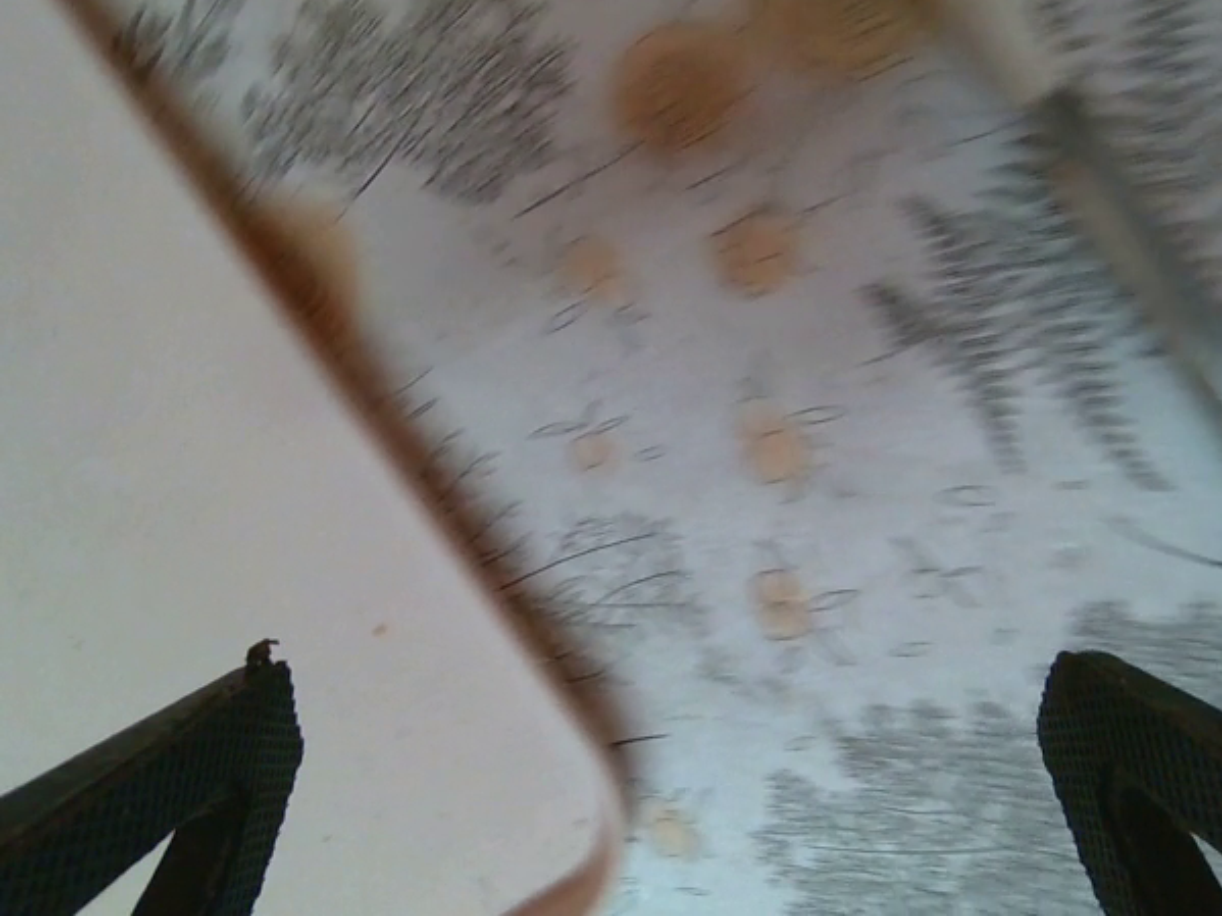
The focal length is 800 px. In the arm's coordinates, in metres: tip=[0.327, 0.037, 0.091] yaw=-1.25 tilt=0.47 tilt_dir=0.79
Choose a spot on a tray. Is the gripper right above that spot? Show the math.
Tray: at (243, 447)
Spot straight below the gripper: (752, 557)
Offset right in the image: about -0.129 m
Offset up in the image: about 0.024 m
Image right, in the arm's axes = (cos(yaw), sin(yaw)) = (cos(-1.25), sin(-1.25)) = (0.315, -0.949)
Image up, in the arm's axes = (-sin(yaw), cos(yaw)) = (0.949, 0.315)
Move = offset right * image right + offset up * image up = -0.129 * (0.315, -0.949) + 0.024 * (0.949, 0.315) = (-0.018, 0.130) m
New position = tip + move = (0.327, 0.037) + (-0.018, 0.130) = (0.309, 0.167) m
Distance to move = sqrt((-0.018)^2 + 0.130^2) = 0.131 m
Lined up (within 0.02 m)? 0.131 >= 0.02, so no
